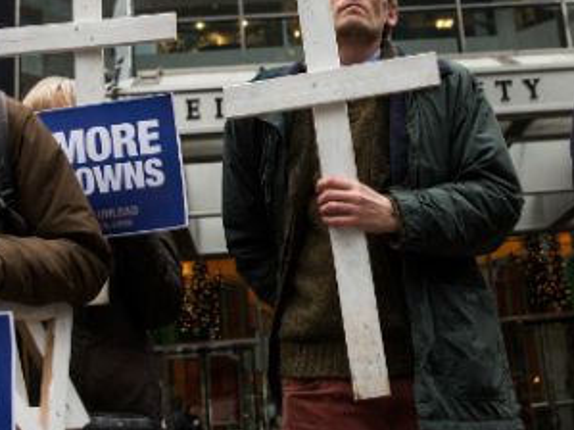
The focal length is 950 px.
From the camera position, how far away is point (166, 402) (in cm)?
307

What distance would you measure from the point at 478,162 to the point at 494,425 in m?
0.75

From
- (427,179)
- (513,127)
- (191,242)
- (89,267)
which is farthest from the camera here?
(191,242)

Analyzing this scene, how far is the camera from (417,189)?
2714 millimetres

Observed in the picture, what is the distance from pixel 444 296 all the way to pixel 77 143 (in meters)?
1.23

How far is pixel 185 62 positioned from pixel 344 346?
34.2ft

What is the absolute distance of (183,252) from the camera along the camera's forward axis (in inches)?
567

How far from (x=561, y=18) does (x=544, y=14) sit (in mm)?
253

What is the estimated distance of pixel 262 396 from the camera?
57.9 feet

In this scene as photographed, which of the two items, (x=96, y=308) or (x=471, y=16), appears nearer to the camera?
(x=96, y=308)

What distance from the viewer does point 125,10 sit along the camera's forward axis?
43.4ft

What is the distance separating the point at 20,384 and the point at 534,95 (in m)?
10.3

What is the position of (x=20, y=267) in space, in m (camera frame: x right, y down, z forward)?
(-0.56, 0.11, 2.08)

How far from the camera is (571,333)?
1773cm

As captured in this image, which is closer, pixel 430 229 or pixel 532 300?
pixel 430 229

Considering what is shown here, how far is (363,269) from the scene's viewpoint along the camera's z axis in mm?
2504

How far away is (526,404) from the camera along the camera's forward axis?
56.1ft

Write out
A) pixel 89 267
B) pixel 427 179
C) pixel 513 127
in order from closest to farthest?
pixel 89 267, pixel 427 179, pixel 513 127

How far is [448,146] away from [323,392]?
0.80m

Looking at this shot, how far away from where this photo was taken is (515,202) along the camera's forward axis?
2689mm

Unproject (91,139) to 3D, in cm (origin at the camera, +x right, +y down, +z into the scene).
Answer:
(-60, -24, 298)

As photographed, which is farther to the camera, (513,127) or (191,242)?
(191,242)

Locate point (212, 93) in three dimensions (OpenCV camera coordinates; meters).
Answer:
(-0.90, -1.48, 11.57)
